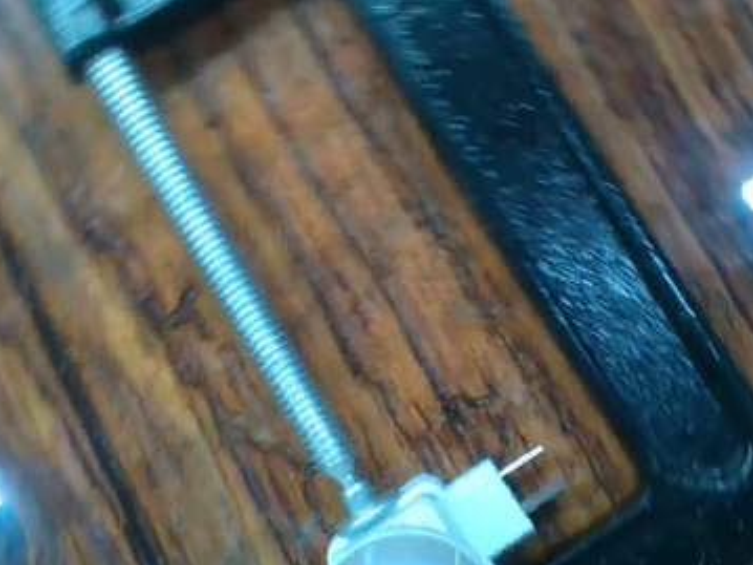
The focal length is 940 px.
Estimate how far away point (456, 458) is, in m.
0.33
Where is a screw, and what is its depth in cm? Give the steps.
Pixel: (112, 72)
Endpoints: (99, 53), (365, 510)
Apparent size = sqrt((365 - 99)**2 + (510 - 53)**2) = 529 px
Actual size ~ 17.9 cm
Depth = focal length * actual size / apparent size = 940 * 17.9 / 529 = 31.8 cm
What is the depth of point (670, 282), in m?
0.31
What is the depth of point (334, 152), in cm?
33.0
